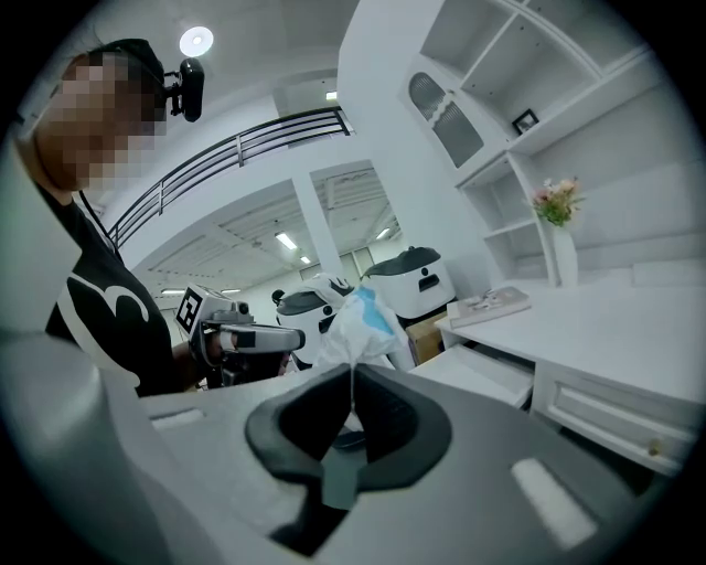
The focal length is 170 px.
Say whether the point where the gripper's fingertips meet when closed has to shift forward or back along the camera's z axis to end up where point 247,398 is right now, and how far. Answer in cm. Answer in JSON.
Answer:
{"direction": "back", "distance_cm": 5.4}

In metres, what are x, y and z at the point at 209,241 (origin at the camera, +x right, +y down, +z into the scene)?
(-2.558, -0.705, 2.325)

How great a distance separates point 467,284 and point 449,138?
996mm

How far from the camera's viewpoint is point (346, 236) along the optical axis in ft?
12.949

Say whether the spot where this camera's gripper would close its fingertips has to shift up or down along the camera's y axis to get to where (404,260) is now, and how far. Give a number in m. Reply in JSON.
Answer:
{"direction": "up", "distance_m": 0.185}

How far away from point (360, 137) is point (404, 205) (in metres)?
1.207

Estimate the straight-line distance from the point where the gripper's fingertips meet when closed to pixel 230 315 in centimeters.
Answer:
19.4

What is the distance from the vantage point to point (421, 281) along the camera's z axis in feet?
3.340

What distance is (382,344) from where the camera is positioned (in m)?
0.109

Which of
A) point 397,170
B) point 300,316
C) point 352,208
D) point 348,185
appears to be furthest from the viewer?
point 352,208

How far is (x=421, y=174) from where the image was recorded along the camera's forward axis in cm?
117.3

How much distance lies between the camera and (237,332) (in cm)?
17.0

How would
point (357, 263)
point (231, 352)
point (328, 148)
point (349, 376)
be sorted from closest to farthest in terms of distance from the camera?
point (349, 376), point (231, 352), point (328, 148), point (357, 263)

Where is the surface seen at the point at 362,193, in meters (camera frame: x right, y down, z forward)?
(0.144, -1.730, 3.062)

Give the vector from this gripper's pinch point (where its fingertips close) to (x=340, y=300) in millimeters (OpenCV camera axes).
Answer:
(-77, 58, 833)

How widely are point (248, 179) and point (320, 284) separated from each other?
174.2 cm

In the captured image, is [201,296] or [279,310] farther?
[279,310]

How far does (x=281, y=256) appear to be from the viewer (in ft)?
13.249

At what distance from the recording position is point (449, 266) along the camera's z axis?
129.2 centimetres

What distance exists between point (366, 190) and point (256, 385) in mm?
3449

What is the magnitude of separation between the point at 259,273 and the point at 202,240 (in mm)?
1888

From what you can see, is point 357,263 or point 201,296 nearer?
point 201,296

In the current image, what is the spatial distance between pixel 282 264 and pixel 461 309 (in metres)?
4.284

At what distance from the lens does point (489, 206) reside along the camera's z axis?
25.86 inches

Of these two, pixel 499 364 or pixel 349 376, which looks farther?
pixel 499 364

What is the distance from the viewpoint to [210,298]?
182mm

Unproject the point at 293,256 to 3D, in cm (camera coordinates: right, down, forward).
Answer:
(-157.5, -63.8, 412.3)
